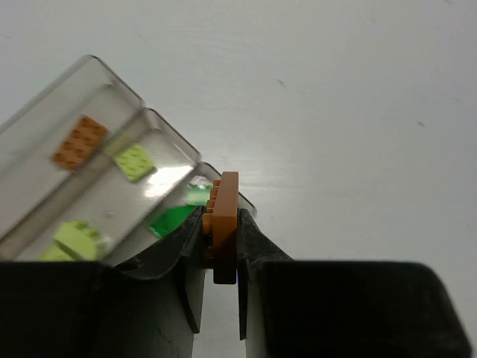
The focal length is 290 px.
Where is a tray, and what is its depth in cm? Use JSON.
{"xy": [30, 130], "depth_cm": 30.9}
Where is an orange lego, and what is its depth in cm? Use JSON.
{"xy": [85, 138], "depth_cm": 32.8}
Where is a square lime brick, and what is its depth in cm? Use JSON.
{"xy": [135, 163], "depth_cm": 32.5}
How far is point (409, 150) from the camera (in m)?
0.398
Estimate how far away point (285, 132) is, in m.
0.377
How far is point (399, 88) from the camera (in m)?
0.409
